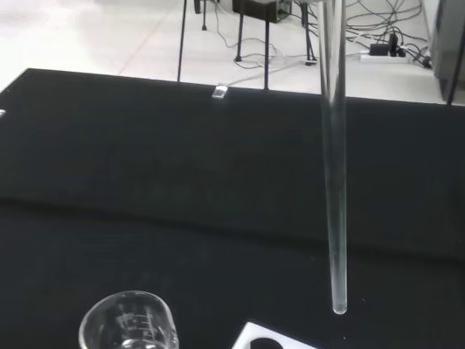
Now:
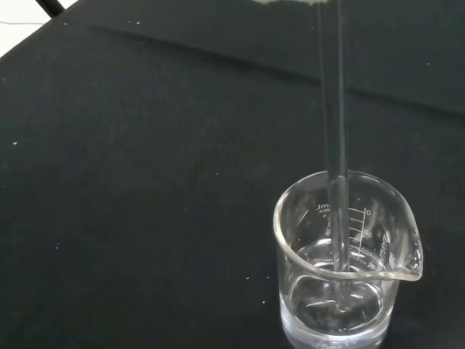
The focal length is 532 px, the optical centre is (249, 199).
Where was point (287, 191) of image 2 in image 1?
[87, 315]
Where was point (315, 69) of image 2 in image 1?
[121, 206]
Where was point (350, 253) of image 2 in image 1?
[146, 346]
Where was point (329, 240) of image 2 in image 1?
[130, 341]
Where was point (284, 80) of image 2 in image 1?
[97, 219]
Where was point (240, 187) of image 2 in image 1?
[67, 312]
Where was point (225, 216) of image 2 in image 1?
[57, 338]
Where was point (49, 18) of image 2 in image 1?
out of view
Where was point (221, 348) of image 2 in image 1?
out of view
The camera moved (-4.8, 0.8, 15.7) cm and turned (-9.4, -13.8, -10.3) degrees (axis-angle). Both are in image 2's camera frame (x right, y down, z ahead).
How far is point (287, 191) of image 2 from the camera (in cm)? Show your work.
Match in image 1: (87, 315)
Lens distortion: small
Corrected for the turn = (87, 315) rotated by (9.4, 13.8, 10.3) degrees = (212, 205)
Shift in x = 212 - 287 = -75 px
Pixels from centre = 212 - 249 = -37 px
Depth = (focal length × move right - pixels from centre × move ahead) / shift = (532 × (-4.8) - (-37) × 15.7) / (-75) = (-2553.6 - (-580.9)) / (-75) = -1972.7 / (-75) = 26.3 cm
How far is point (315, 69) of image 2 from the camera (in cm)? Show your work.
Match in image 1: (121, 206)
Lens distortion: small
Corrected for the turn = (121, 206) rotated by (9.4, 13.8, 10.3) degrees = (259, 108)
Shift in x = 259 - 315 = -56 px
Pixels from centre = 259 - 249 = 10 px
Depth = (focal length × move right - pixels from centre × move ahead) / shift = (532 × (-4.8) - 10 × 15.7) / (-56) = (-2553.6 - 157) / (-56) = -2710.6 / (-56) = 48.4 cm
